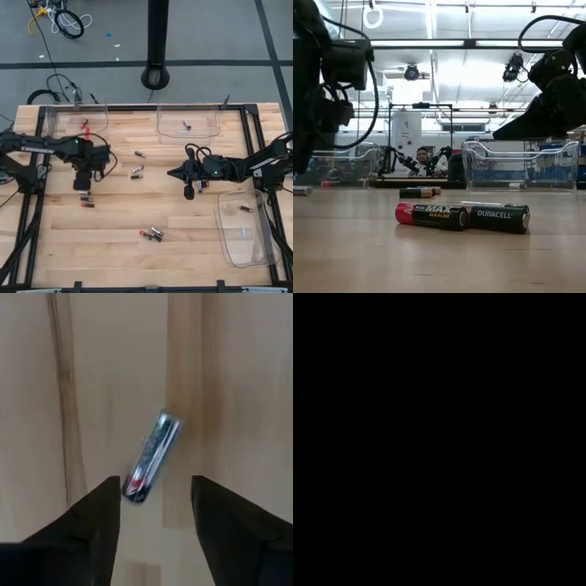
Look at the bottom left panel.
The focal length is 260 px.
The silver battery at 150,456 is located 1 in from the end effector's fingertips.
